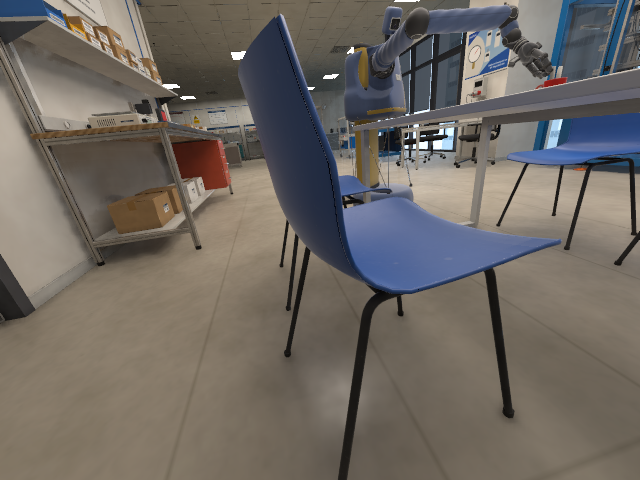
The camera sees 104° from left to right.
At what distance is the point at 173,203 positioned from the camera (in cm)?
227.6

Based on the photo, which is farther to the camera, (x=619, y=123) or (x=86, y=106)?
(x=86, y=106)

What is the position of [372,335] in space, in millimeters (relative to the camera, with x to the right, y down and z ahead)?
(192, 349, 924)

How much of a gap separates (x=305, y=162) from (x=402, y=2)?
6690 millimetres

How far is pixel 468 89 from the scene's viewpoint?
4.715 metres

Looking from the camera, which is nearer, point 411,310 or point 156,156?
point 411,310

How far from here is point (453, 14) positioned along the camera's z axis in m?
1.209

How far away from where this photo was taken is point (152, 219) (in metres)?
1.889

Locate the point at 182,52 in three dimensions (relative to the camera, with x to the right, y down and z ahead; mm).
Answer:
(-3379, -4608, 6207)

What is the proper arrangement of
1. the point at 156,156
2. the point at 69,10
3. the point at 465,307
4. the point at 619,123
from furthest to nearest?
the point at 156,156, the point at 69,10, the point at 619,123, the point at 465,307

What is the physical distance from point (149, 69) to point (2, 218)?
7.870 feet

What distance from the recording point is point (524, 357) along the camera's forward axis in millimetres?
776

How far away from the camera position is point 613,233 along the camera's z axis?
1.476m

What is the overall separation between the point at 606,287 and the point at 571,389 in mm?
660

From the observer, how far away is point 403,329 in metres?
0.936

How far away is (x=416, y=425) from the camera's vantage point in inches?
24.79

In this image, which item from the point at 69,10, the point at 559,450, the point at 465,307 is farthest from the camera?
the point at 69,10

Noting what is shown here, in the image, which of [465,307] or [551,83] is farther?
[551,83]

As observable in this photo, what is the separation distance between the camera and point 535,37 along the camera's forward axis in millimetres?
3847

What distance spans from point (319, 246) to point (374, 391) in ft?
1.824

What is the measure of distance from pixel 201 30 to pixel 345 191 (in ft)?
20.609

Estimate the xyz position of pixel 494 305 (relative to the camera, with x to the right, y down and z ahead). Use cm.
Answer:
(36.1, 13.6, 52.3)

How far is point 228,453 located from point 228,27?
6.884m
